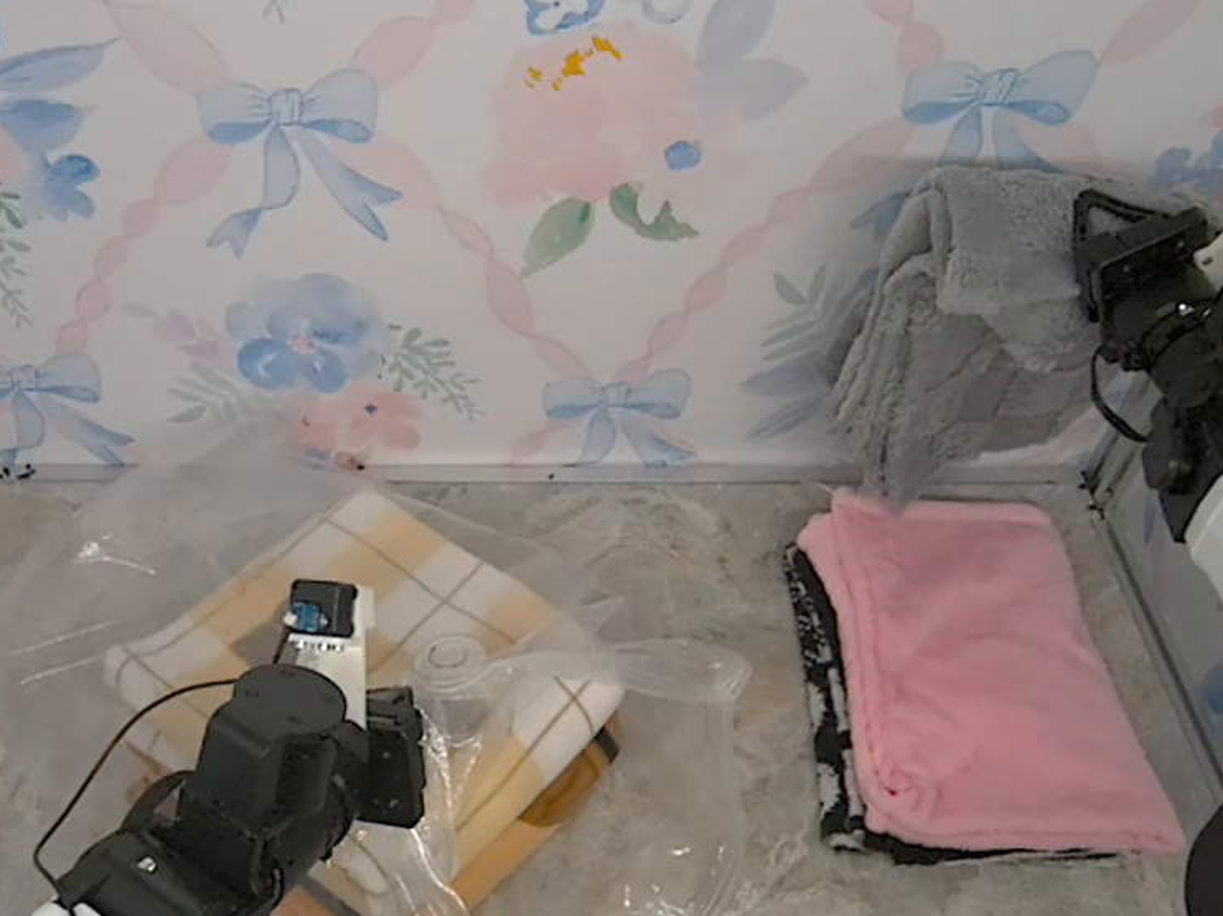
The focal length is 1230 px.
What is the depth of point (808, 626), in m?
1.093
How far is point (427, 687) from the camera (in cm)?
78.6
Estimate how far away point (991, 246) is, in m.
0.837
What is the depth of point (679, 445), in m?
1.258
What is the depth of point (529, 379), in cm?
119.2
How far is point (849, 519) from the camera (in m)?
1.104
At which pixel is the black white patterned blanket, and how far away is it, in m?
(815, 615), 1.085 m
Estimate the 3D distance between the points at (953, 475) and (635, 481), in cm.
30.0
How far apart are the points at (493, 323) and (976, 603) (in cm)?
49.3
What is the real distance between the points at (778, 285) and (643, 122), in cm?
20.9
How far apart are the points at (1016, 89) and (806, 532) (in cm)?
39.0
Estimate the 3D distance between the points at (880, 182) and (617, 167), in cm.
22.2
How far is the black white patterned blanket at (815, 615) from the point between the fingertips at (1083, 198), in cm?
39.2
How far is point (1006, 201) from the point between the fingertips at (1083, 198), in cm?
5.9
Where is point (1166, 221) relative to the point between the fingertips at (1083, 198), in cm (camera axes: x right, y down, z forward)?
0.6, 4.3, -8.6
